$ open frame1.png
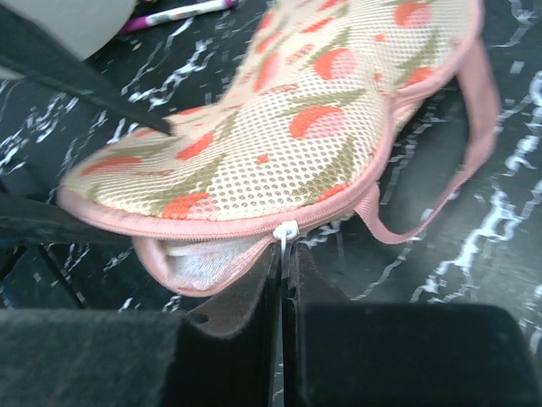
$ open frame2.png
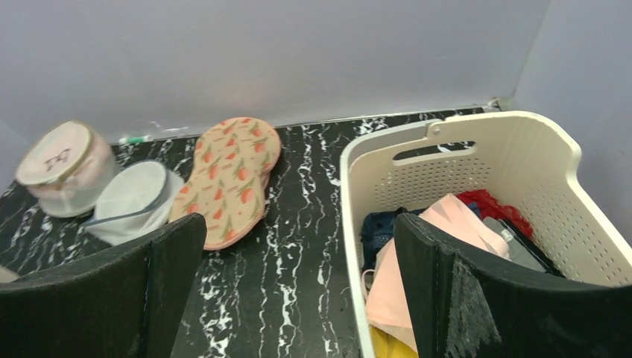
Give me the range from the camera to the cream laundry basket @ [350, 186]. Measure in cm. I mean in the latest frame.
Close to 37.9 cm.

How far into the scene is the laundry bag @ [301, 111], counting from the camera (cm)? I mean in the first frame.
Depth: 17.0 cm.

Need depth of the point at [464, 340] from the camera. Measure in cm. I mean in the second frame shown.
Depth: 8.3 cm.

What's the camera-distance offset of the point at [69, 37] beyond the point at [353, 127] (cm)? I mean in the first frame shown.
23.1 cm.

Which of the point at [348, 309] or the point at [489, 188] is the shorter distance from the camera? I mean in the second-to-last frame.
Should be the point at [348, 309].

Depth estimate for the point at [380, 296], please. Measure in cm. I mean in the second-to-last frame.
It's 27.2 cm away.

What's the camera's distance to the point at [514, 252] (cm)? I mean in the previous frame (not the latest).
About 24.0 cm.

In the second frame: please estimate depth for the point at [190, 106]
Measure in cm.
About 74.2 cm from the camera.

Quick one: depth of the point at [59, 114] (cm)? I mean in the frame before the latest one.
Estimated at 45.0 cm.

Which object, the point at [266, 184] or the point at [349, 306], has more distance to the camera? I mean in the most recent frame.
The point at [266, 184], by depth.

